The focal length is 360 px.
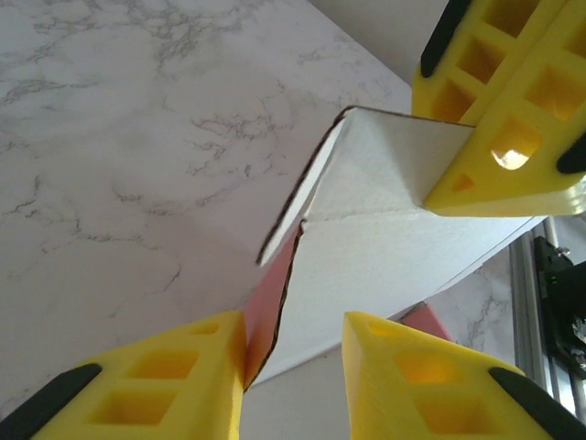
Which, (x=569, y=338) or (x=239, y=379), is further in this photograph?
(x=569, y=338)

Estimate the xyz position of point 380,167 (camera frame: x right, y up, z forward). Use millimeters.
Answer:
(19, 11, 78)

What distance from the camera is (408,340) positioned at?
0.074 metres

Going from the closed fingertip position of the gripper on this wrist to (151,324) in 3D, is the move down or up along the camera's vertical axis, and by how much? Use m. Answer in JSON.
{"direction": "down", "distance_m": 0.030}

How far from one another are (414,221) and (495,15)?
5.7 cm

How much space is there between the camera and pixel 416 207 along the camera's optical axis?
10.2 cm

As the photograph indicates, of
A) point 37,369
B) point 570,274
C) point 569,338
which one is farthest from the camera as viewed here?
point 570,274

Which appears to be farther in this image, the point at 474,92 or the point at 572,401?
the point at 572,401

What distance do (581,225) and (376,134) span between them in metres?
0.788

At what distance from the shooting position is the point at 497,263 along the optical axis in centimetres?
42.7

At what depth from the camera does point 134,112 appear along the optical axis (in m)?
0.279

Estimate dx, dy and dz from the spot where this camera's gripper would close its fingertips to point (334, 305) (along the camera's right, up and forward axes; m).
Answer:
(0.015, -0.003, 0.038)

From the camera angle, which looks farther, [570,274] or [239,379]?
[570,274]

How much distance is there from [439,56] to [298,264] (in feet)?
0.216

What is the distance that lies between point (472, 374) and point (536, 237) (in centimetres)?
55.0

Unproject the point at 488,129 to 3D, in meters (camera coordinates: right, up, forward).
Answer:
(0.046, 0.021, 0.084)

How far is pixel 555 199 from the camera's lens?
0.254 feet

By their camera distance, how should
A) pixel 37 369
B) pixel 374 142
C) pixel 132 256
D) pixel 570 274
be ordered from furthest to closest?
pixel 570 274
pixel 132 256
pixel 37 369
pixel 374 142

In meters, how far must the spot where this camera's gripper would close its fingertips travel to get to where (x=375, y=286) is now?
0.057

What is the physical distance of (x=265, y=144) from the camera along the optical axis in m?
0.335

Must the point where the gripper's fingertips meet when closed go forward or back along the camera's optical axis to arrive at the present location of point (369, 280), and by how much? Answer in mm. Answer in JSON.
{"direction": "forward", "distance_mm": 37}

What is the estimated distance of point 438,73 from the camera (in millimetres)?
95

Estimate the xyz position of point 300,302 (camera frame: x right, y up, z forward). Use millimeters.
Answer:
(3, -26, 111)

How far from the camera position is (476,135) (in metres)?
0.086

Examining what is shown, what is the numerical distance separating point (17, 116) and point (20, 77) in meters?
0.038

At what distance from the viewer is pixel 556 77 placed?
0.073m

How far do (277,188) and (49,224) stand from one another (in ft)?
0.554
